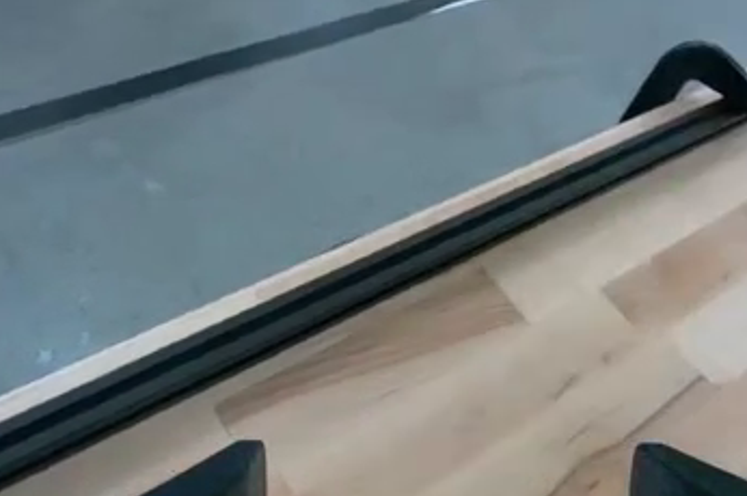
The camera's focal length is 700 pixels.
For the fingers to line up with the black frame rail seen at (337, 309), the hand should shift 0.04 m left.
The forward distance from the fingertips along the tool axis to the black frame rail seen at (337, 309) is 0.25 m.
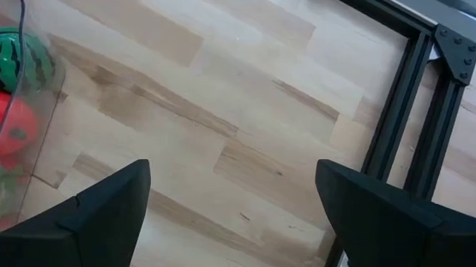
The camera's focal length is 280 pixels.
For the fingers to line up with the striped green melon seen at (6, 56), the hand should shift 0.19 m left.
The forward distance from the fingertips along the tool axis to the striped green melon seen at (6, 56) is 0.15 m.
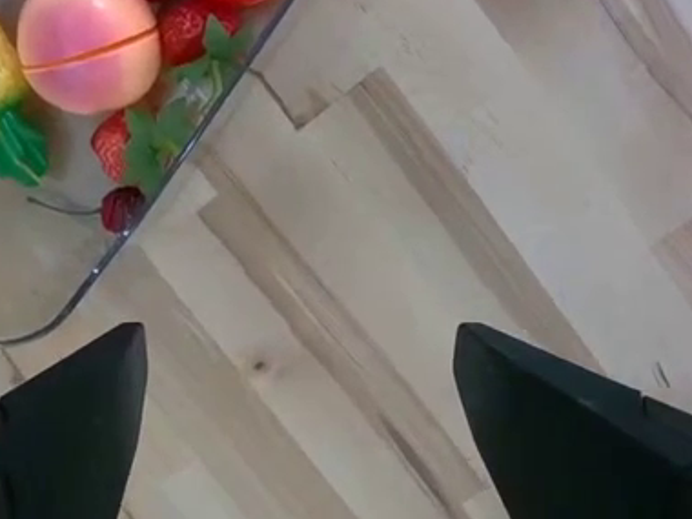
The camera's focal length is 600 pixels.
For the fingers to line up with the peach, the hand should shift 0.07 m left.
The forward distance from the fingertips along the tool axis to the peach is 0.13 m.
